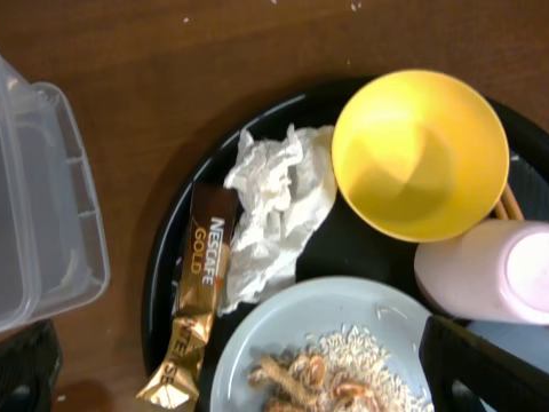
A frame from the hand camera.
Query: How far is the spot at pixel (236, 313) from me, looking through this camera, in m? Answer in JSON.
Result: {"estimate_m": 0.287}
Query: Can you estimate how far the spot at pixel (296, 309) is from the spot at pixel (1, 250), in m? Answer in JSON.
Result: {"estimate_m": 0.240}
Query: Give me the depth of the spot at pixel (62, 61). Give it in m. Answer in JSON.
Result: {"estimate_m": 0.315}
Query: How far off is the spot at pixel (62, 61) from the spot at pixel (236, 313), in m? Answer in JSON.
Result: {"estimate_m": 0.267}
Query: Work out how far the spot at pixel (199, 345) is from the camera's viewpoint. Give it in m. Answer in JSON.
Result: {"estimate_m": 0.258}
